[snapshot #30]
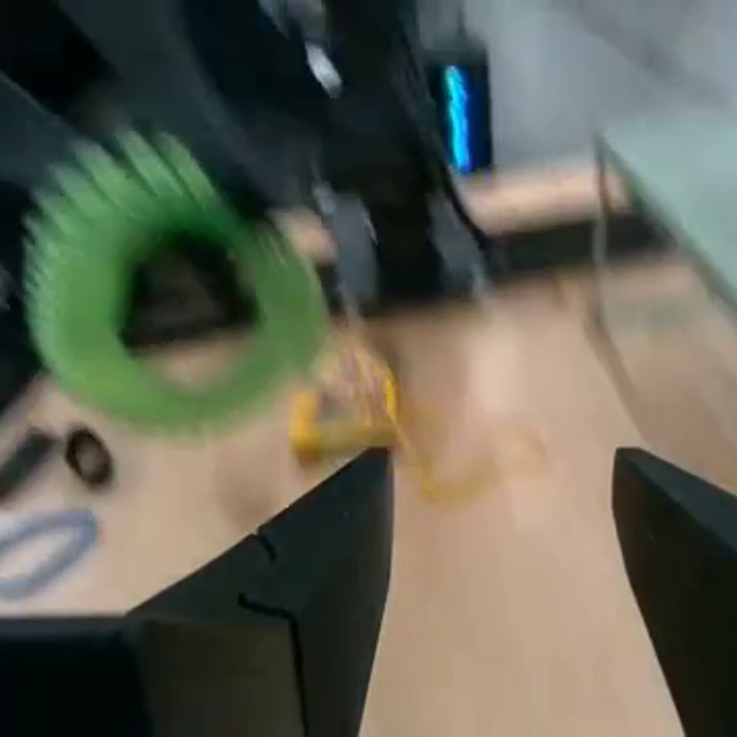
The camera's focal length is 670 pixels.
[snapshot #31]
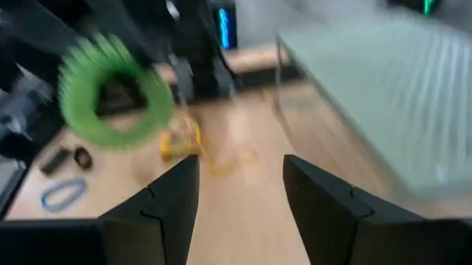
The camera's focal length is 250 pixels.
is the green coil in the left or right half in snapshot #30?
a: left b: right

a

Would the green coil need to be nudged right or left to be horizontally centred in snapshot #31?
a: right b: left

a

